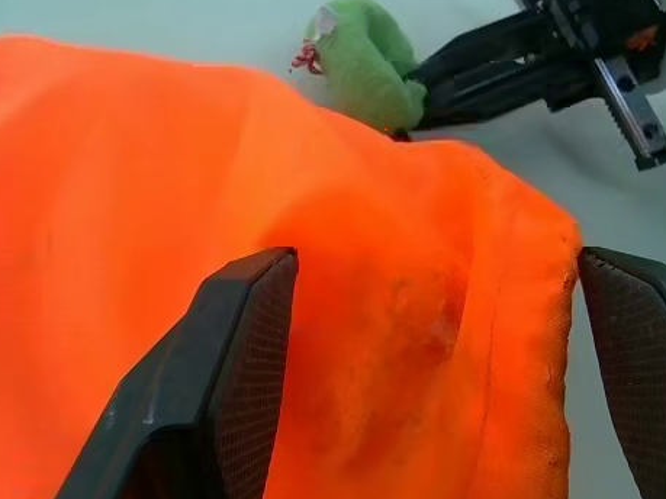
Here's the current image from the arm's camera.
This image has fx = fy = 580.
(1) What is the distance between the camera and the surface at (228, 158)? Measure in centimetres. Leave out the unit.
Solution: 14.0
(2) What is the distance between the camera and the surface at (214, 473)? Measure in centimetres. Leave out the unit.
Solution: 6.5
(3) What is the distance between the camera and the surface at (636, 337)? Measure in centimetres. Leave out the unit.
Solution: 8.0
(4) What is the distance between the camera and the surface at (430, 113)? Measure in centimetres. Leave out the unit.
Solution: 21.6
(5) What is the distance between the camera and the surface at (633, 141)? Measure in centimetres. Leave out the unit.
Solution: 19.6
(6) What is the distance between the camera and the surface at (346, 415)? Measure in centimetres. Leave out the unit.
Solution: 10.2
